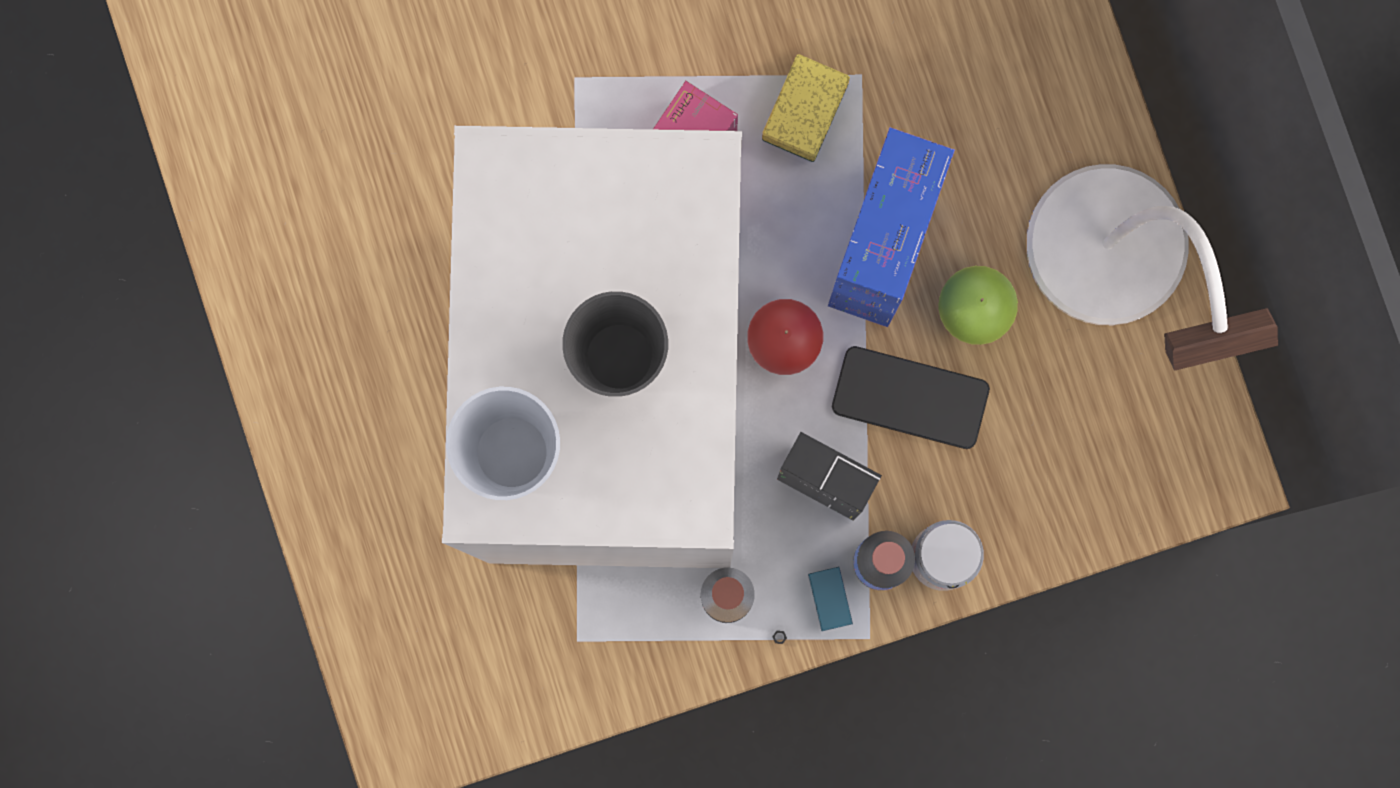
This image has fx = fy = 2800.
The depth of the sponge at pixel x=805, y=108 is 9.1 feet.
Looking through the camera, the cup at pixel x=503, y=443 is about 7.5 feet away.
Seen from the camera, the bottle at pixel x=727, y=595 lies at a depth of 8.5 feet.
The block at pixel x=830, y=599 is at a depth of 9.0 feet.
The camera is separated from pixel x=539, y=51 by 9.2 feet.
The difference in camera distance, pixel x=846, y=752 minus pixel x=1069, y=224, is 2.4 feet.
